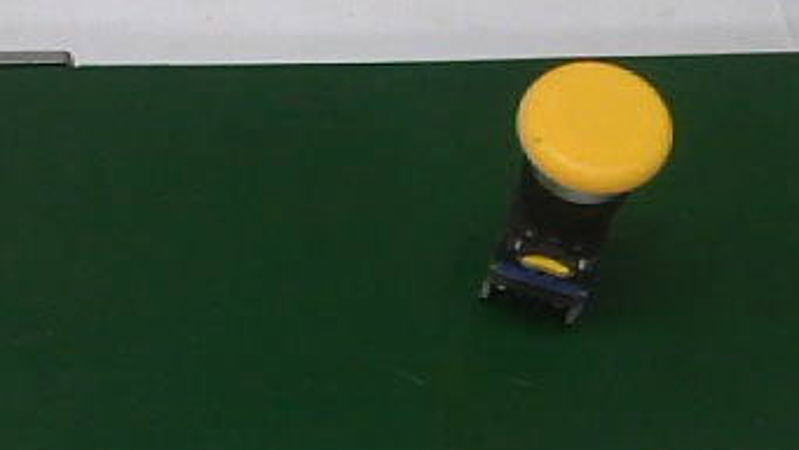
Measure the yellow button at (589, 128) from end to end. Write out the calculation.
True size ≈ 3.7 cm
Edge pixels: (518, 128), (671, 128)
Size in pixels = 671 - 518 = 153 px
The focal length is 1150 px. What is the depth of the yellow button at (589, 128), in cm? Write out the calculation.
Depth = focal length · true size / size in pixels = 1150 · 3.7 / 153 = 27.8 cm
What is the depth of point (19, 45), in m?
0.463
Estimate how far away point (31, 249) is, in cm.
34.4
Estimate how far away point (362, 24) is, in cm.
47.8
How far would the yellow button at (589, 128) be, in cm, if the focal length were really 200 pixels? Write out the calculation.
Depth = focal length · true size / size in pixels = 200 · 3.7 / 153 = 4.8 cm
